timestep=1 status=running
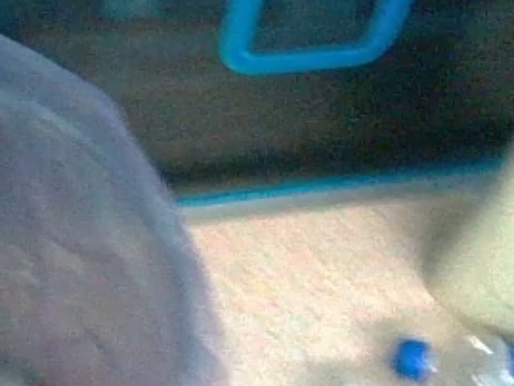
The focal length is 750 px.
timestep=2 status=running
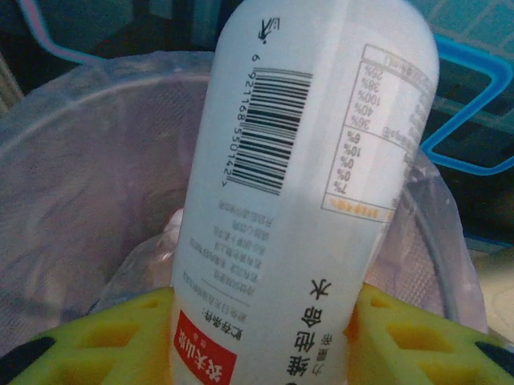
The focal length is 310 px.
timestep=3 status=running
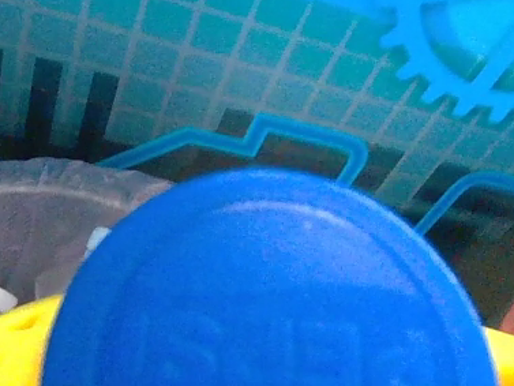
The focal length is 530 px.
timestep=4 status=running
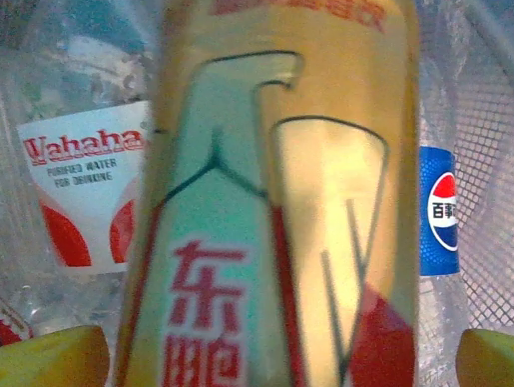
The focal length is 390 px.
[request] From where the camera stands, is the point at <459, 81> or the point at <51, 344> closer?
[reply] The point at <51, 344>
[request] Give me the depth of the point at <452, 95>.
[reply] ~15 cm
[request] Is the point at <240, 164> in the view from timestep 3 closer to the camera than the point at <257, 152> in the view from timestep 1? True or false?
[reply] True
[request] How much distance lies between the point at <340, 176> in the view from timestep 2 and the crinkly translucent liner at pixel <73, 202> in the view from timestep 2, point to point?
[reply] ~20 cm
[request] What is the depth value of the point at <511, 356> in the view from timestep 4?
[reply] ~7 cm
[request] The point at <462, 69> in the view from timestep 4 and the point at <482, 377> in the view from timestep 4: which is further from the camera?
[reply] The point at <462, 69> in the view from timestep 4
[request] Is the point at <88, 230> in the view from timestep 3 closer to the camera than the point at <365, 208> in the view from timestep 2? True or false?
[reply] False
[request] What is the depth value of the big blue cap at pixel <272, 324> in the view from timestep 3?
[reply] ~6 cm
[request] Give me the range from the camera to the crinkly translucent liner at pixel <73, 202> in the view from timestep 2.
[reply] ~21 cm
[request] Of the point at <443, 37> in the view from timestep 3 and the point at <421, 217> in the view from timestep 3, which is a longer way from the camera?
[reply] The point at <421, 217> in the view from timestep 3
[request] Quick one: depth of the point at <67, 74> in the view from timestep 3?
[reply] ~39 cm
